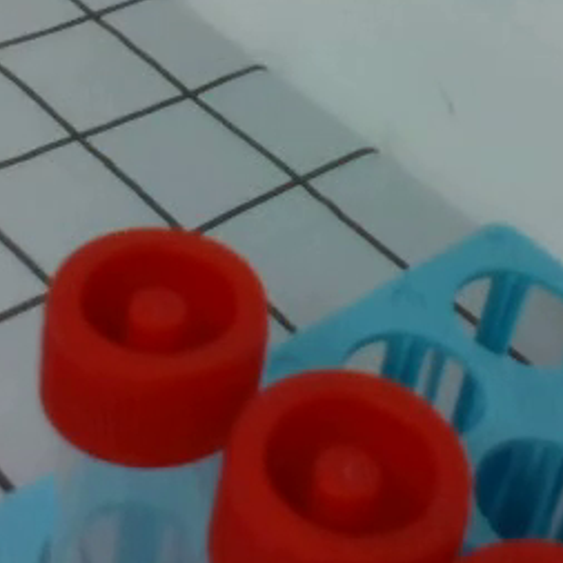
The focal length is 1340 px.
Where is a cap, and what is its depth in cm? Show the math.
Location: (156, 317)
Edges: (153, 230), (153, 466)
Size in the image = 466 - 230 = 236 px
Real size ≈ 3.1 cm
Distance = focal length × real size / size in the image = 1340 × 3.1 / 236 = 17.6 cm
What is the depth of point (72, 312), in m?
0.166
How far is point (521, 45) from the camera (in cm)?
31.8
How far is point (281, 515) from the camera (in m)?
0.147
